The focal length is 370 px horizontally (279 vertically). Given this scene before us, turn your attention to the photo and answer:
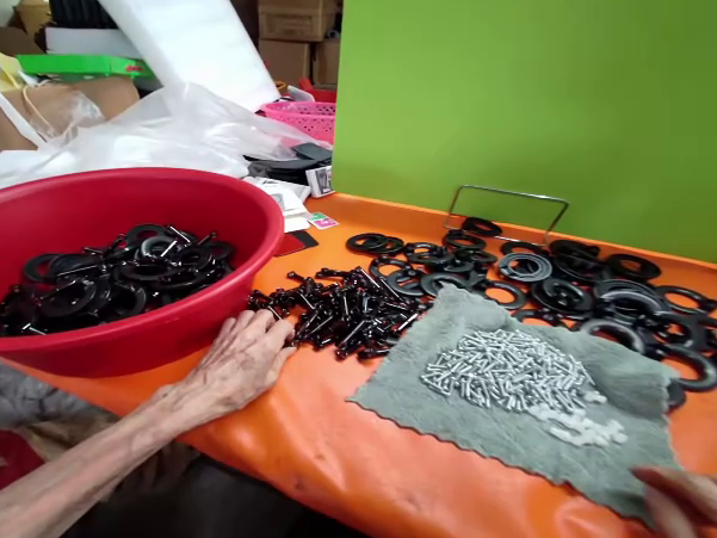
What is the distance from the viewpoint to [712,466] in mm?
330

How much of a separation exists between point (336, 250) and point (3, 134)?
2.020 ft

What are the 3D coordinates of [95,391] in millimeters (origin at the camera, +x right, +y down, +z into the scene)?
(-252, 157, 330)

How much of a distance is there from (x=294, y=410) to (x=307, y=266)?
232mm

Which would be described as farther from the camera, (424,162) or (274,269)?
(424,162)

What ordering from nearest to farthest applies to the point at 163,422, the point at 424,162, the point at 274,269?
the point at 163,422 → the point at 274,269 → the point at 424,162

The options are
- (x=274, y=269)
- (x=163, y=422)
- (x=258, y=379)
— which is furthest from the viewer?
(x=274, y=269)

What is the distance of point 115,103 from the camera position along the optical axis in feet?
2.140

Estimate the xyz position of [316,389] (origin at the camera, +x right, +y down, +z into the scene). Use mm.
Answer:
(-39, 145, 341)

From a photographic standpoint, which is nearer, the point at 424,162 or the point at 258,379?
the point at 258,379

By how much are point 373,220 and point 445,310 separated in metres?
0.245

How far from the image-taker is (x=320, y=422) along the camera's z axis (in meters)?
0.316

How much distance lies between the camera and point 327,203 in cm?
64.3

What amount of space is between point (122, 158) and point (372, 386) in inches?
22.20

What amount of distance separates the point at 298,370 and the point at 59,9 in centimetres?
100.0

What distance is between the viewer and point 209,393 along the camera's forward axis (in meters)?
0.263

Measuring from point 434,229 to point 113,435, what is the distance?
504 millimetres

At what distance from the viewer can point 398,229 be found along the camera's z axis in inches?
22.69

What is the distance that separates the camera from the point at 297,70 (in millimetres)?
1712

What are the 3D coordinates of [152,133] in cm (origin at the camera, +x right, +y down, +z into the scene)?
(-33.6, -29.4, 56.1)

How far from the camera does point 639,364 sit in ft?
1.244

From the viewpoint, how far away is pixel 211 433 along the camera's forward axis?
0.302 meters
